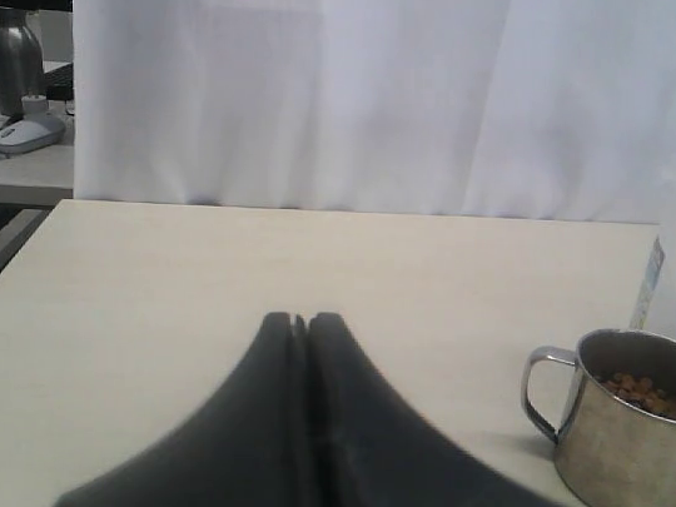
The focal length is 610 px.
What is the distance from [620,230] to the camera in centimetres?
70.0

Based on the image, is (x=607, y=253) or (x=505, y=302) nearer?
(x=505, y=302)

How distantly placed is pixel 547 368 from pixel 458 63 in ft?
1.031

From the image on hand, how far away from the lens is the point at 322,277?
1.845 feet

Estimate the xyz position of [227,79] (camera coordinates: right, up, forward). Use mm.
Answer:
(-112, 176, 612)

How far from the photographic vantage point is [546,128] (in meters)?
0.658

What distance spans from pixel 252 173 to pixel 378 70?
17.3 centimetres

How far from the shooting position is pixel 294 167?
663mm

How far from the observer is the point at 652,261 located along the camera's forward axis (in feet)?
1.388

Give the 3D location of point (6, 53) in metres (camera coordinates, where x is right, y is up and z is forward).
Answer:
(-0.489, 0.296, 0.885)

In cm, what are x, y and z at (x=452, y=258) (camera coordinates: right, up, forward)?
(11.2, -0.5, 61.2)

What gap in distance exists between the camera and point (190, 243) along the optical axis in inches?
23.62

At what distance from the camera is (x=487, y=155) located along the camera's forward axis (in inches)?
26.36

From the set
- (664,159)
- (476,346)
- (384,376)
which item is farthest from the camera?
(664,159)

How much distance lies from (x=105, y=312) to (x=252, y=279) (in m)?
0.126

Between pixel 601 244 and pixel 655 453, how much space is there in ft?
1.220

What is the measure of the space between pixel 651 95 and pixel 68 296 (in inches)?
23.56

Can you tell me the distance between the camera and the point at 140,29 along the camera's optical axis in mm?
583

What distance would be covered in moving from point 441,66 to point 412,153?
0.310 ft

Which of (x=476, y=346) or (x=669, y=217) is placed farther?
(x=476, y=346)

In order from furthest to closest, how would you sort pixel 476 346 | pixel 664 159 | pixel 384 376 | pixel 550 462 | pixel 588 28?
1. pixel 664 159
2. pixel 588 28
3. pixel 476 346
4. pixel 384 376
5. pixel 550 462

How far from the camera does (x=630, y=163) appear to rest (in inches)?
26.95
